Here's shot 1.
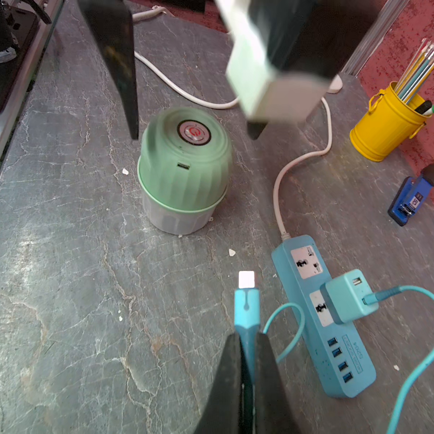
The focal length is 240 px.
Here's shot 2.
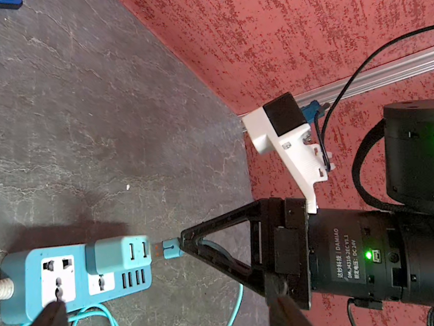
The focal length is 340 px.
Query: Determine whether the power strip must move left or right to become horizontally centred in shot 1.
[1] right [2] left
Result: [2] left
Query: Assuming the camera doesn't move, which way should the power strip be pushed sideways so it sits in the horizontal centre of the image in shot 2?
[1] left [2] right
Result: [2] right
